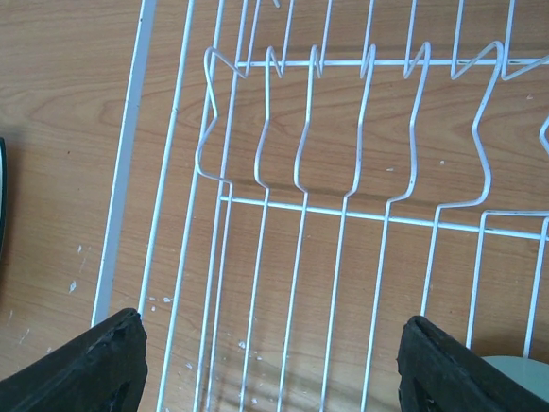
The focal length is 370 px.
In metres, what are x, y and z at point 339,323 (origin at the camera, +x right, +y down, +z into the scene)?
(0.049, 0.088, 0.278)

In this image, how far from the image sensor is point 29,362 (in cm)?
38.1

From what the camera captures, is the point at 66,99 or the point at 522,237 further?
the point at 66,99

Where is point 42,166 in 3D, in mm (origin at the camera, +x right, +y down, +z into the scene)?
(-255, -43, 398)

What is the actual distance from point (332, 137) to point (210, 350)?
203 millimetres

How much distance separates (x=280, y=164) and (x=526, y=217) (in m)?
0.178

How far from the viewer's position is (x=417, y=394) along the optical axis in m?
0.086

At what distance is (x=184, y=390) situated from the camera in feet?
1.042

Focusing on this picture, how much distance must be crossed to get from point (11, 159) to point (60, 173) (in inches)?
3.20

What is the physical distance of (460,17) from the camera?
26.5cm

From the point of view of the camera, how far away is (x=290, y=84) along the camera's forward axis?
1.007ft

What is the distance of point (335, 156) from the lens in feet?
0.950

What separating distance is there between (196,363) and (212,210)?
0.132 metres

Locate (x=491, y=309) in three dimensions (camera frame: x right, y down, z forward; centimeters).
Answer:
(14.4, 6.9, 24.6)

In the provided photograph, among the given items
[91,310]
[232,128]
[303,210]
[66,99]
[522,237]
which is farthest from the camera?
[66,99]

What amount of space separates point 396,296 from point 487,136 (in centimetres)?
12.8

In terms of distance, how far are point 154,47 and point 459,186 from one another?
0.991 feet

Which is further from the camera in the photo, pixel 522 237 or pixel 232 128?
pixel 232 128

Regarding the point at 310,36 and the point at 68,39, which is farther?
the point at 68,39

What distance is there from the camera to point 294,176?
29.6 cm

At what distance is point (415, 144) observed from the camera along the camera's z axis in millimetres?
270

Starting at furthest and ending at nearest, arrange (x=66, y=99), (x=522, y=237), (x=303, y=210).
(x=66, y=99) > (x=303, y=210) > (x=522, y=237)

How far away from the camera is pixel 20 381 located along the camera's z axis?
0.058 meters
